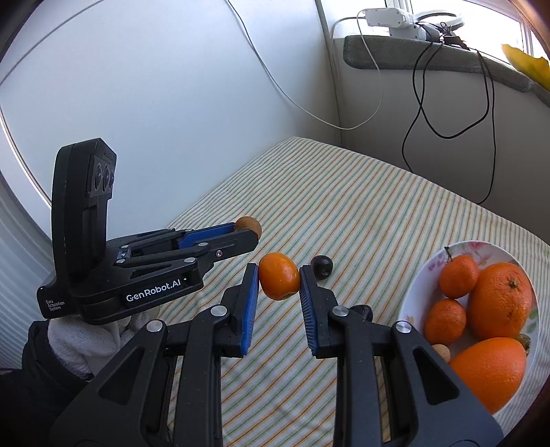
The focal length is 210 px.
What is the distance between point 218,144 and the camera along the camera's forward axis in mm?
336

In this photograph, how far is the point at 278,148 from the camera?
394 mm

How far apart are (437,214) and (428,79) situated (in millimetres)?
280

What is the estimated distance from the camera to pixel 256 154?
40.0 centimetres

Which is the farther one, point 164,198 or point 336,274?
point 164,198

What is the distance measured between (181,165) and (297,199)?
0.626 feet

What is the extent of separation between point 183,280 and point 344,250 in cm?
16.9

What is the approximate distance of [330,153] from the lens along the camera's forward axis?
1.118ft

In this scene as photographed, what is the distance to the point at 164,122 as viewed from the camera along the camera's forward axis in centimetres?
25.6

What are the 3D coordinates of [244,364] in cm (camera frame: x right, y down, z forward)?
(-2.8, 13.5, 15.6)

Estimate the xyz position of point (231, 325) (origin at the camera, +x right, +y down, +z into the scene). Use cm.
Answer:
(-1.7, 4.1, 7.2)

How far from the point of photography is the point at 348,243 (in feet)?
0.728

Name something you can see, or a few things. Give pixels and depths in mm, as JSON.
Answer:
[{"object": "small tangerine", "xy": [279, 280], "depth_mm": 105}, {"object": "dark fruit", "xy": [322, 266], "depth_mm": 194}, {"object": "floral bowl", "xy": [413, 296], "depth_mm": 133}]

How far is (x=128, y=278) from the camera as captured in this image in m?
0.087

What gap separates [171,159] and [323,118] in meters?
0.376

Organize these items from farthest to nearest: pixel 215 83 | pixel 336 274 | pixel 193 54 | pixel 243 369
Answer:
pixel 215 83, pixel 193 54, pixel 336 274, pixel 243 369

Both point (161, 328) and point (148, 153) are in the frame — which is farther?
point (148, 153)

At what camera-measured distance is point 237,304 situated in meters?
0.081
